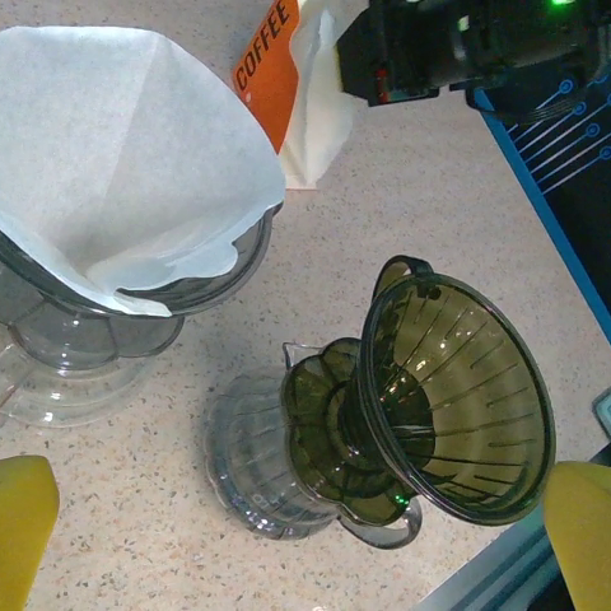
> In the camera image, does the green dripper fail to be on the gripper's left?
yes
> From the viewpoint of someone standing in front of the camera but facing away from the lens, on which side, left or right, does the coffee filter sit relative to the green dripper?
left
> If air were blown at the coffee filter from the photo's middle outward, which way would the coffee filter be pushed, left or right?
left
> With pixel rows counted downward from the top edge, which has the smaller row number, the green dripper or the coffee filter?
the coffee filter
